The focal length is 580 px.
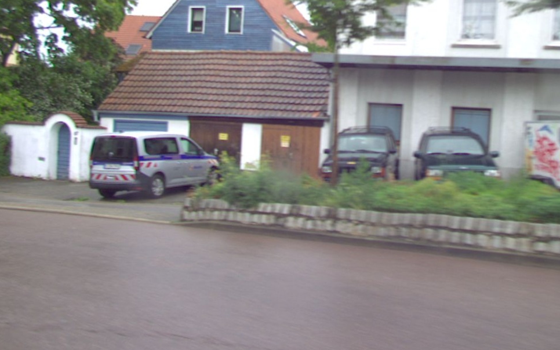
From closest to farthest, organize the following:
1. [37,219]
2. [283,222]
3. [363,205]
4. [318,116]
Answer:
1. [363,205]
2. [283,222]
3. [37,219]
4. [318,116]

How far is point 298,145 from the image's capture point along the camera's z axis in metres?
18.6

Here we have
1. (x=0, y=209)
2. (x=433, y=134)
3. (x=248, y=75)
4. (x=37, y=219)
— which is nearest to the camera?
(x=37, y=219)

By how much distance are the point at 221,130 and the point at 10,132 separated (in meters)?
8.04

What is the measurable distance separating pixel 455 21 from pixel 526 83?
2.74 m

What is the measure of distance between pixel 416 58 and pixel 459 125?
252 centimetres

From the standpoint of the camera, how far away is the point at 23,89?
2856 cm

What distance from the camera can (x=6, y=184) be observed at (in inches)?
773

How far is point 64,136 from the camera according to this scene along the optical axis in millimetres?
21487

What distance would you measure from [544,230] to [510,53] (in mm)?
10949

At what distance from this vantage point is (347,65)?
17648mm

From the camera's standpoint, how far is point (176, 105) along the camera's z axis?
2062cm

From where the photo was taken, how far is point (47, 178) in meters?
21.4

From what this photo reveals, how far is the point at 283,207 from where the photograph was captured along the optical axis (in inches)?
349

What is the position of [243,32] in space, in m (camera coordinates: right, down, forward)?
(-2.03, -7.87, 32.88)

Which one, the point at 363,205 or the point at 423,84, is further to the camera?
the point at 423,84

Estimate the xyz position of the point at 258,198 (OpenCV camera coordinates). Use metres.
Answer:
(-0.32, 0.35, 9.26)

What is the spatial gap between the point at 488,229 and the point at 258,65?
51.1 feet

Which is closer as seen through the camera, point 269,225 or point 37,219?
point 269,225

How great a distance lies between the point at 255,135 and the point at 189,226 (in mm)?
9733

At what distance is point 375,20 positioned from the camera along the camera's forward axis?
9132 millimetres

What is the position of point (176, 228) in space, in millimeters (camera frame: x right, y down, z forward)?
(-1660, 834, 9766)

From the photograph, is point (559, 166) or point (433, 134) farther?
point (433, 134)
